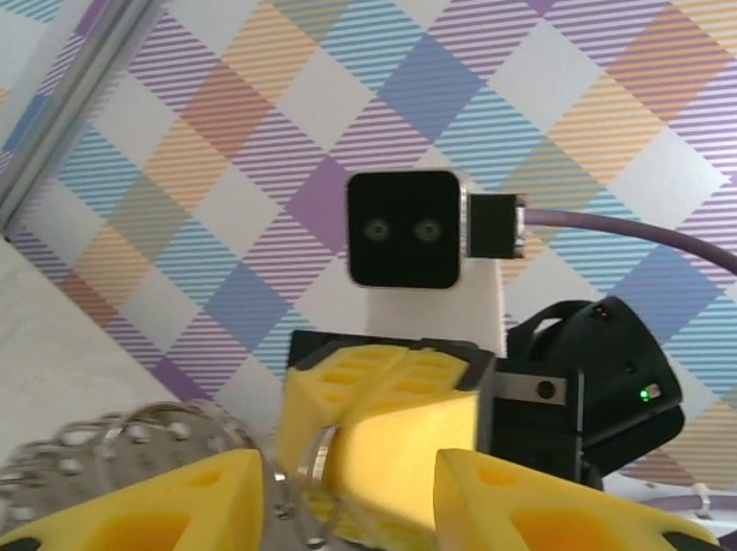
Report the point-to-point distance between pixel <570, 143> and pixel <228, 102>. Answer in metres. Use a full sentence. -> Pixel <570, 143> and pixel <228, 102> sit about 0.405 metres from each other.
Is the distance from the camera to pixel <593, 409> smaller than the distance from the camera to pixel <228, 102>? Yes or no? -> yes
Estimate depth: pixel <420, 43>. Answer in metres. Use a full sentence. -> The distance between the camera and pixel <420, 43> comes out to 0.625 metres.
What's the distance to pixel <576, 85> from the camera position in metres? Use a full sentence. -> The distance from the camera to pixel <576, 85> is 0.609 metres.
